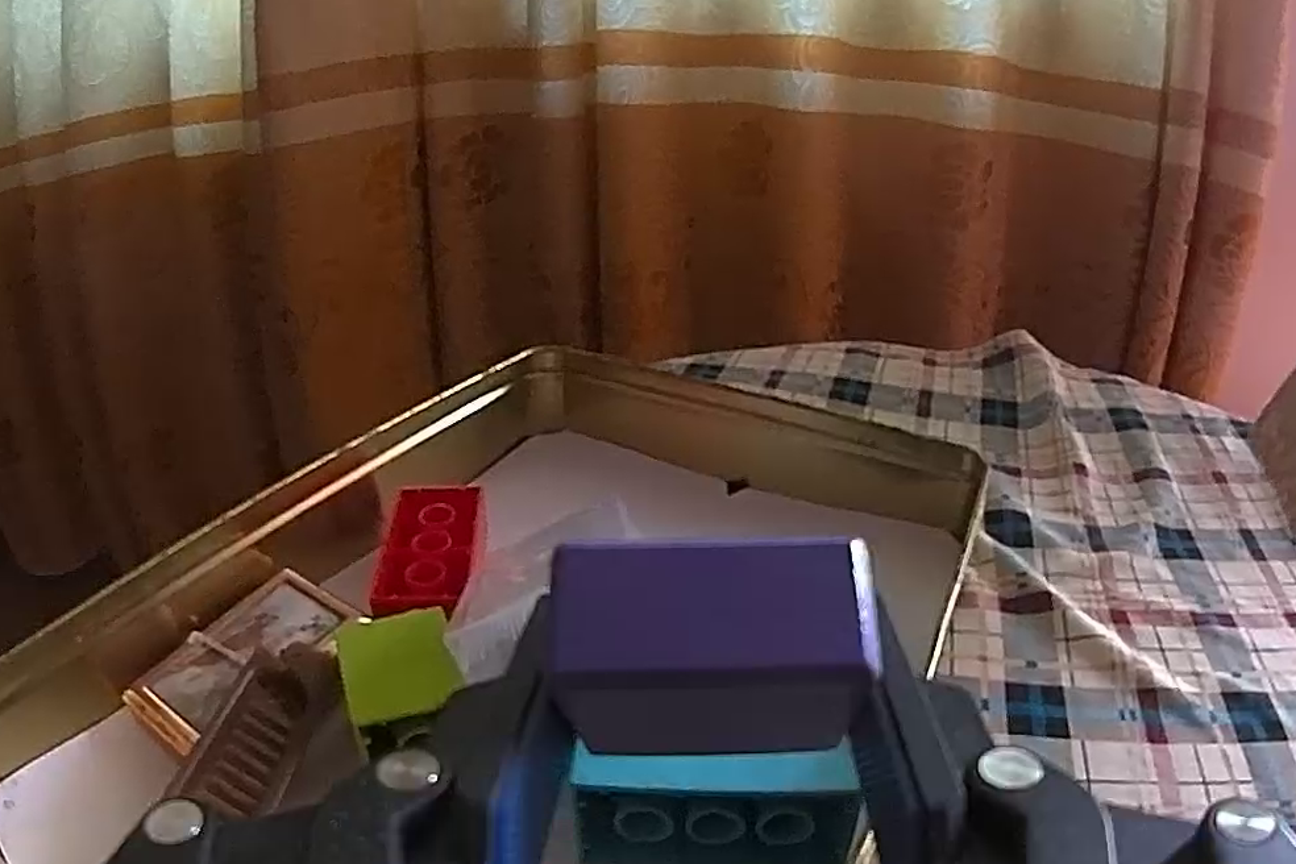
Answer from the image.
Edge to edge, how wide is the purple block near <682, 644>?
About 3.7 cm
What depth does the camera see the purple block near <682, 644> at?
About 8.7 cm
